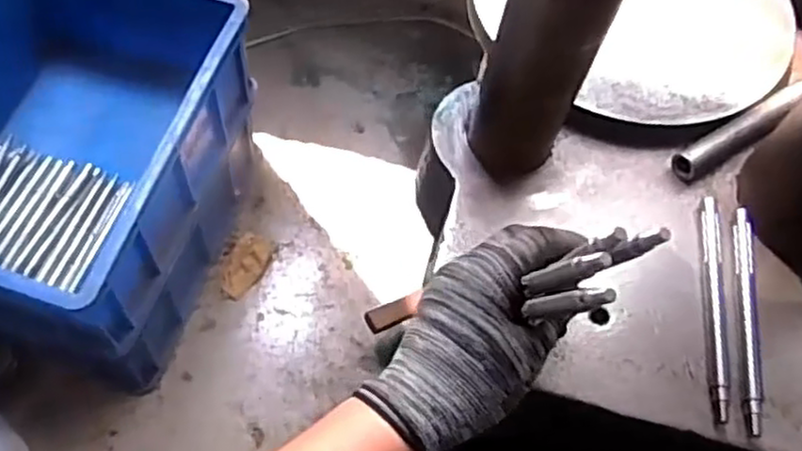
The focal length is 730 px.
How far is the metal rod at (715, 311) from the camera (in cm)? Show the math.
Endpoints: (707, 196), (721, 426)
Physical size: about 15.7 cm
Size in pixels = sqrt((721 - 707)^2 + (426 - 196)^2) = 230 px
Distance from the camera = focal length * physical size / size in pixels = 730 * 15.7 / 230 = 49.8 cm
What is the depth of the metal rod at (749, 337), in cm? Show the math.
Endpoints: (741, 207), (755, 439)
Physical size: about 15.7 cm
Size in pixels = sqrt((755 - 741)^2 + (439 - 207)^2) = 232 px
Distance from the camera = focal length * physical size / size in pixels = 730 * 15.7 / 232 = 49.4 cm
